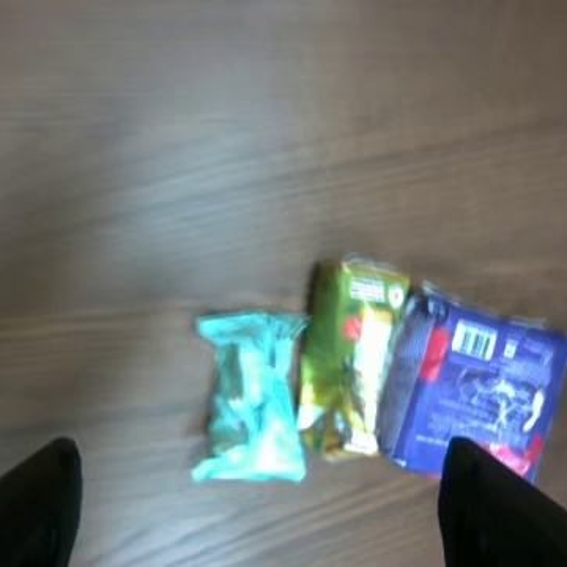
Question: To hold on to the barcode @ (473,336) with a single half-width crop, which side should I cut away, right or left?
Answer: left

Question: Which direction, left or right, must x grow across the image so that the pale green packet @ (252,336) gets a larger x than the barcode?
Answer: left

